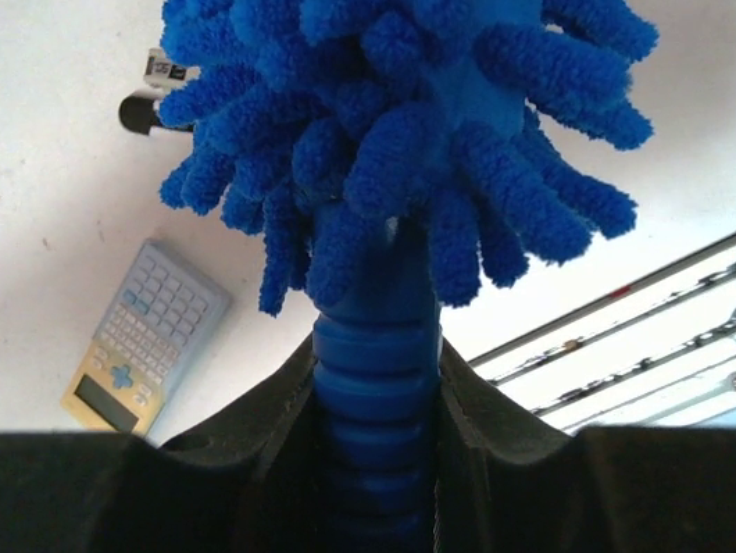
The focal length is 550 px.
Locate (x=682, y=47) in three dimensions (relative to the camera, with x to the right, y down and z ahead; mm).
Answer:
(186, -135, 315)

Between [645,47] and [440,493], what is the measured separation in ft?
0.291

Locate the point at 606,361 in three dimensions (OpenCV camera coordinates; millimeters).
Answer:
(151, 54, 342)

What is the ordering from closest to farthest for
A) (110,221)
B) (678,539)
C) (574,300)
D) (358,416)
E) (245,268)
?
(678,539) → (358,416) → (574,300) → (245,268) → (110,221)

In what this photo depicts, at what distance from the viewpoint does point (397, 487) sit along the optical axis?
104 mm

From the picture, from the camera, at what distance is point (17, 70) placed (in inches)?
17.71

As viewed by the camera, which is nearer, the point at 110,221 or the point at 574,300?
the point at 574,300

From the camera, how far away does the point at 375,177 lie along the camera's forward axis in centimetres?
8.3

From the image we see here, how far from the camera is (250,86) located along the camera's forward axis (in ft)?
0.306

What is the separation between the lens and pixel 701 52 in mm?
312

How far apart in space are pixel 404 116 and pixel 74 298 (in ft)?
1.457

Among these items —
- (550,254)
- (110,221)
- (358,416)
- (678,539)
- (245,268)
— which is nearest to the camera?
(678,539)

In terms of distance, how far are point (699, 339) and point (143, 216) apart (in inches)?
15.71

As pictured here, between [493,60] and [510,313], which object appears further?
[510,313]

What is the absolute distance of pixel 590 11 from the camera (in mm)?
91

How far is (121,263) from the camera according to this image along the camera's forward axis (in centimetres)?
43.6

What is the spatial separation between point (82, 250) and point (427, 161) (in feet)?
1.416

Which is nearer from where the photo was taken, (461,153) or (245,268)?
(461,153)

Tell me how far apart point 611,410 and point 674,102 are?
0.634 feet

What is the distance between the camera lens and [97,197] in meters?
0.437

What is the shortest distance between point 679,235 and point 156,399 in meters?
0.382

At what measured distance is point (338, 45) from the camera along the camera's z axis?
87 mm

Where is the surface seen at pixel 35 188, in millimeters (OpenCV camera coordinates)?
(-275, -73, 454)
